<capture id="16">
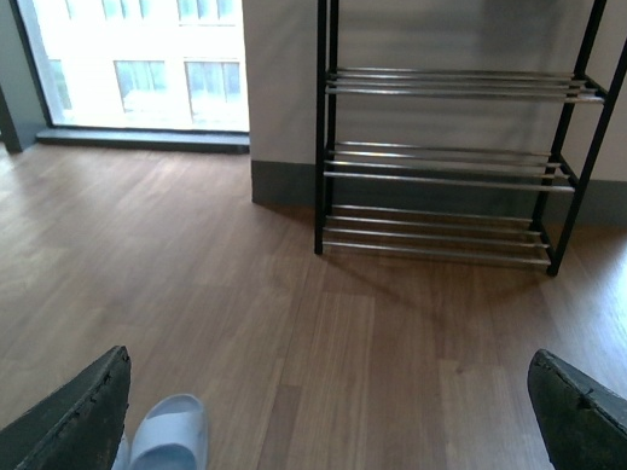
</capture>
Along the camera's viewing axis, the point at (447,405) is 71.2 cm out.
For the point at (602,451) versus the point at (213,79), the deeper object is the point at (213,79).
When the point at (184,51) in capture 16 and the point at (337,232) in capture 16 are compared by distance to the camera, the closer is the point at (337,232) in capture 16.
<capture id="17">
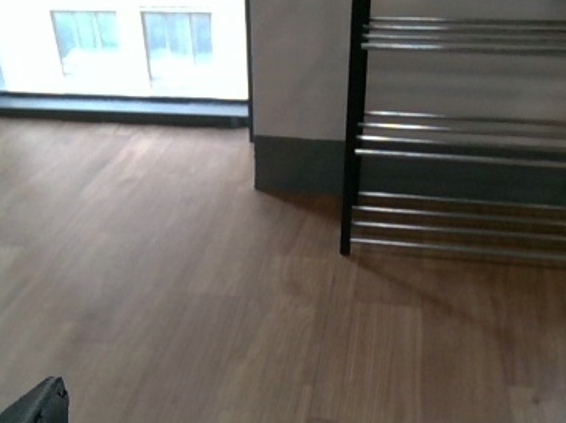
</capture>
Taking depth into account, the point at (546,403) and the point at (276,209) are 61.7 cm apart.
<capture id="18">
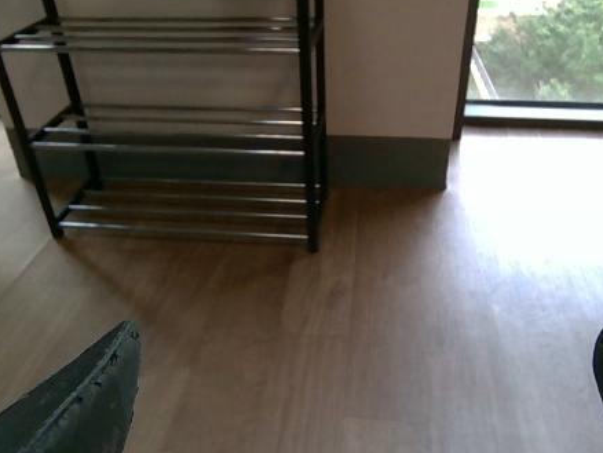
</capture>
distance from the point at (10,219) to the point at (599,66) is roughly 136.5 cm
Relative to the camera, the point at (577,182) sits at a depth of 114.0 cm.
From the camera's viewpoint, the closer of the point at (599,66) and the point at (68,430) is the point at (68,430).
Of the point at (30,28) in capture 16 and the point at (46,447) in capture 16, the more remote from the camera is the point at (30,28) in capture 16.
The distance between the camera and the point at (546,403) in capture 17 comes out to 76.0 cm.
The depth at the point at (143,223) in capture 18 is 105.6 cm.
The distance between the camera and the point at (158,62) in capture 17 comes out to 179.9 cm.
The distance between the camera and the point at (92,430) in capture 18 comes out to 8.2 cm.
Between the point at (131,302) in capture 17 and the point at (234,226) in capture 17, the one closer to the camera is the point at (131,302) in capture 17.
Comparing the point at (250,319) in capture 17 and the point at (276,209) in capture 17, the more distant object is the point at (276,209) in capture 17.
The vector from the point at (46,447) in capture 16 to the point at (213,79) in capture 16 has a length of 180.3 cm.
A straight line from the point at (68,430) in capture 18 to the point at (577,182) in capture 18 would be 123.8 cm long.
